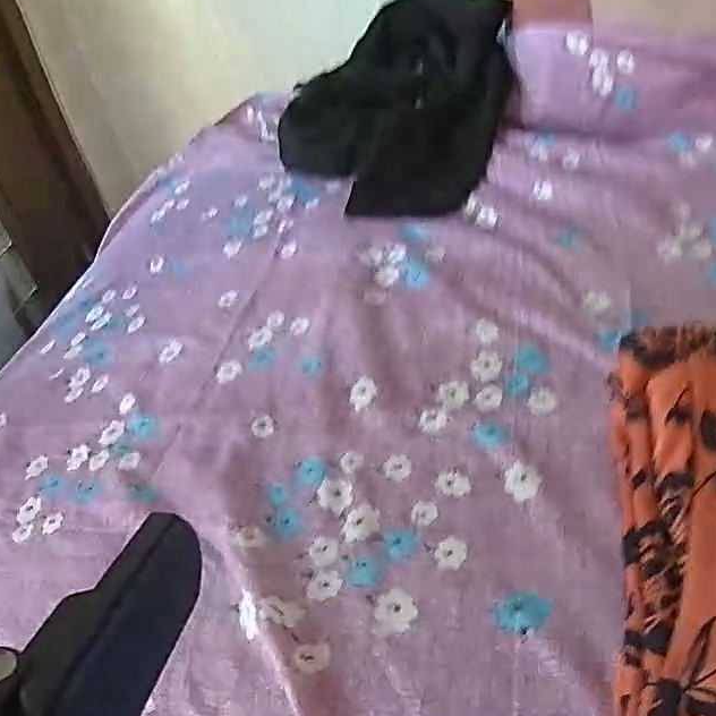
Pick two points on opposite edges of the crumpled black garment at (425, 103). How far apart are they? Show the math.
Actual size: about 23.8 cm
Edges: (289, 103), (506, 103)
Size in pixels = 506 - 289 = 217 px
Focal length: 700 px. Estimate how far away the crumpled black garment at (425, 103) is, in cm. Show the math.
Distance from the camera = focal length * actual size / size in pixels = 700 * 23.8 / 217 = 76.8 cm
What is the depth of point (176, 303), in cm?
64.0
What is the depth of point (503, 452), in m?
0.40
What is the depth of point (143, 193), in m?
0.87
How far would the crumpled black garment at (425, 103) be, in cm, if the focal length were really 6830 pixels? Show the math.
Distance from the camera = focal length * actual size / size in pixels = 6830 * 23.8 / 217 = 749.1 cm
